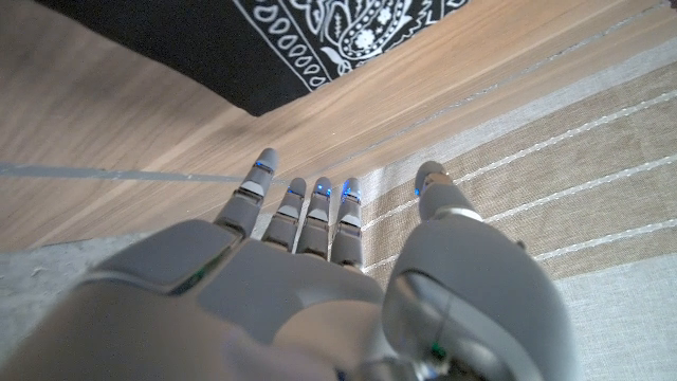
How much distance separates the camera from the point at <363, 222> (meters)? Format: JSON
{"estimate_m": 0.677}

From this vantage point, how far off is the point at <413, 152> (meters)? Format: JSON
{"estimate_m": 0.609}

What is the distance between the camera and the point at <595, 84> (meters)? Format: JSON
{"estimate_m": 0.486}

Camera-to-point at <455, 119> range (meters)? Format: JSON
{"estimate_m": 0.432}

